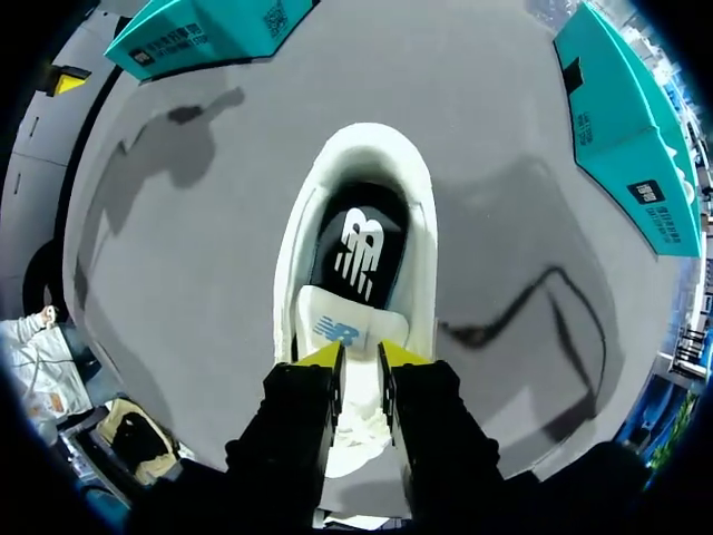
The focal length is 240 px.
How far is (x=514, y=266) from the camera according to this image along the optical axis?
195 millimetres

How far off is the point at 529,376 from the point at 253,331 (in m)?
0.31

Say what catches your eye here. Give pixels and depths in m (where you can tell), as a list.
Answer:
- dark insole (359, 251)
- tongue (340, 326): 0.114 m

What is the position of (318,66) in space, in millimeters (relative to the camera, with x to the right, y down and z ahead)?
(-49, -212, 198)

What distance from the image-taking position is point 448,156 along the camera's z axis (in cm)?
19.5

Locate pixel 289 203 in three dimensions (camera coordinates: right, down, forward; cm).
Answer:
(-6.5, -4.8, 20.3)

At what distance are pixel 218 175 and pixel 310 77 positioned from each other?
14.4 cm

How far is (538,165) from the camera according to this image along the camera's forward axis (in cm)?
18.9

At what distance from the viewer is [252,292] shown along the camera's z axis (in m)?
0.21

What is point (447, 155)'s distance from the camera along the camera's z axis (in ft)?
0.64

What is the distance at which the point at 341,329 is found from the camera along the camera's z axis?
11.4cm

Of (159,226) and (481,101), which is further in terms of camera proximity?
(159,226)

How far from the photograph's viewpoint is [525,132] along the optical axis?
18.9cm

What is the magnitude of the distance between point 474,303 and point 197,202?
11.81 inches

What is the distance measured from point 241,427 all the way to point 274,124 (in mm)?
356

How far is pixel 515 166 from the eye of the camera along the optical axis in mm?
191
